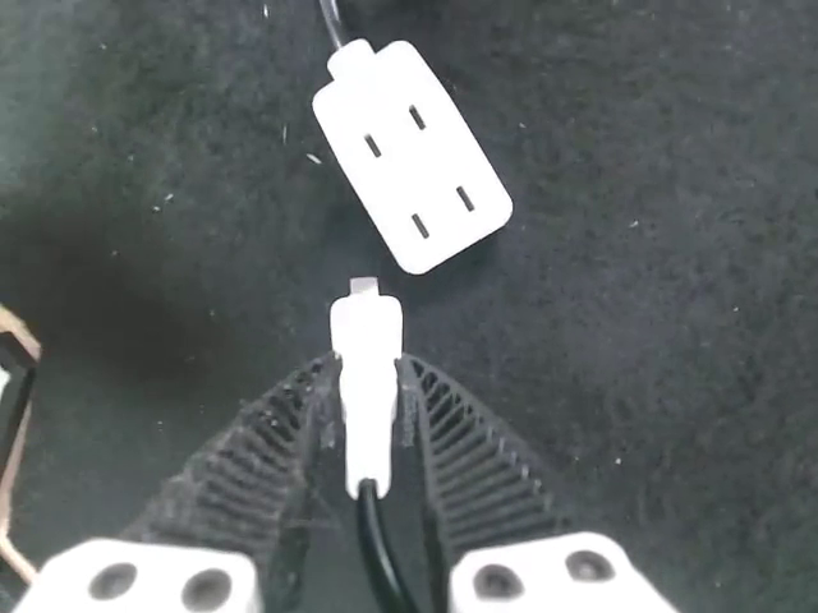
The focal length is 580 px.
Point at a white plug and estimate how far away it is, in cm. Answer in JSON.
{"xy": [367, 335], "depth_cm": 12.5}
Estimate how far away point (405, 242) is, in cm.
13.9
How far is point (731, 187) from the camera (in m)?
0.15
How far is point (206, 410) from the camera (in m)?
0.16
